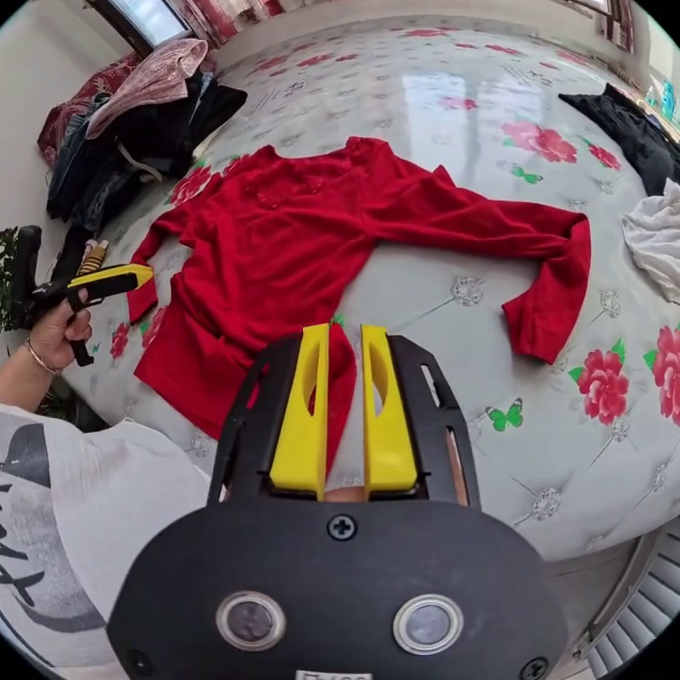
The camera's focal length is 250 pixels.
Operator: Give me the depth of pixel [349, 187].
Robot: About 44 cm.
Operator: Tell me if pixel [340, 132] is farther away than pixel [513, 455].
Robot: Yes.
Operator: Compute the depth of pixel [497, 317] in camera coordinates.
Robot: About 32 cm.
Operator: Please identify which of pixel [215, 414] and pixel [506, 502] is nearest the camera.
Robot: Pixel [506, 502].
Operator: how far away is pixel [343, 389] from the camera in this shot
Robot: About 34 cm.
